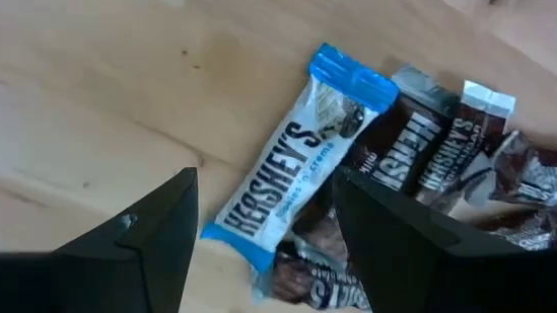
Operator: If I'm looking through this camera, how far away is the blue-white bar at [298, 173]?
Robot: 0.123 m.
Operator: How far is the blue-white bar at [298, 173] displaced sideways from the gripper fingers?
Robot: Right 0.010 m.
